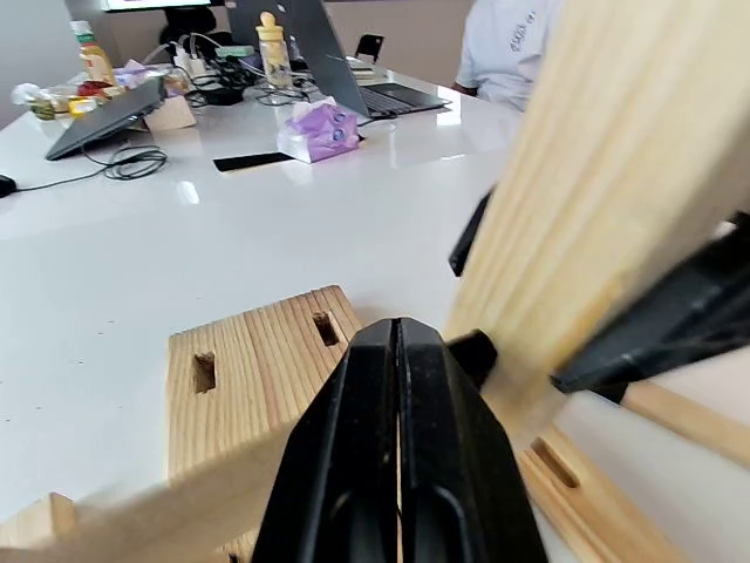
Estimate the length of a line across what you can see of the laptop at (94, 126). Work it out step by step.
Actual size: about 23.8 cm
Edge pixels: (51, 149), (163, 90)
Apparent size = sqrt((163 - 51)^2 + (149 - 90)^2) = 127 px
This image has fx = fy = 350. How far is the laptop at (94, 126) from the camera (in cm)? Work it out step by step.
Depth = focal length * actual size / apparent size = 350 * 23.8 / 127 = 65.6 cm
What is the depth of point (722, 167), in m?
0.054
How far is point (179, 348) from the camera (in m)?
0.245
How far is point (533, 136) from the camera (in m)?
0.081
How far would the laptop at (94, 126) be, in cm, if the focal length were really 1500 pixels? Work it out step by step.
Depth = focal length * actual size / apparent size = 1500 * 23.8 / 127 = 281.1 cm
